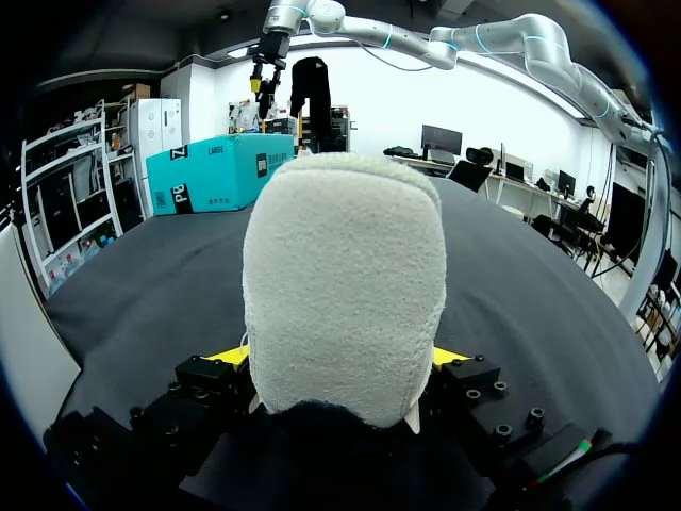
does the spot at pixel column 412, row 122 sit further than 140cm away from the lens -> yes
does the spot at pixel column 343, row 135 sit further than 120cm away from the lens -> yes
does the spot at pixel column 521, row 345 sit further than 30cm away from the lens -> no
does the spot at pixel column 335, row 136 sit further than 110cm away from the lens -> yes
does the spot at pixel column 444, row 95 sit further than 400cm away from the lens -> no
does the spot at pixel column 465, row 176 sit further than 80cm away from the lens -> yes
